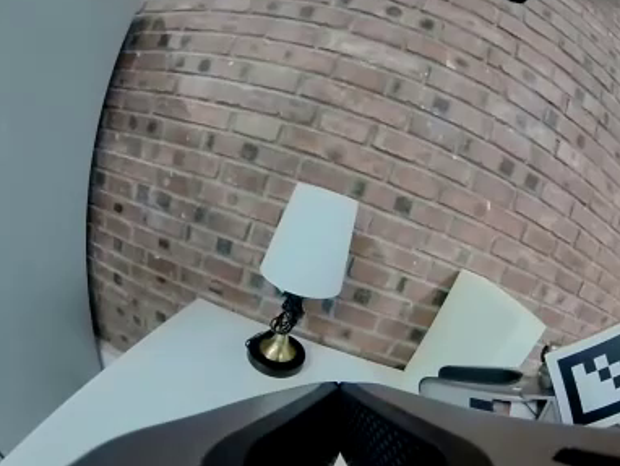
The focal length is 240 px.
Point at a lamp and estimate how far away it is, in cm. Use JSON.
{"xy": [305, 260], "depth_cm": 39.4}
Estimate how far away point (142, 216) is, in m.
0.556
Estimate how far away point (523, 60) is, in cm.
41.4
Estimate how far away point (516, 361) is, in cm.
34.5
